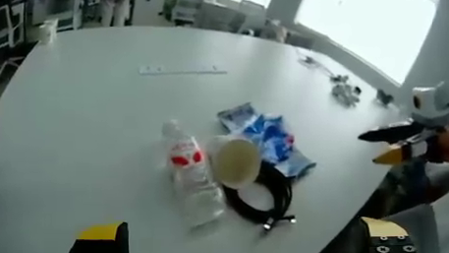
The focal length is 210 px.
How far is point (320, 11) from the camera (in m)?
2.289
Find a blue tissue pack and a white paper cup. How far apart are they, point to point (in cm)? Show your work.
Blue tissue pack: at (262, 129), depth ≈ 40.5 cm
White paper cup: at (234, 156), depth ≈ 28.0 cm
Difference across the image ≈ 6.7 cm
Depth difference = 40.5 - 28.0 = 12.5 cm
Straight-line distance = √(difference across the image² + depth difference²) = √(6.7² + 12.5²) = 14.2 cm
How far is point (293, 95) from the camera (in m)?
0.713
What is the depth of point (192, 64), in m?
0.662
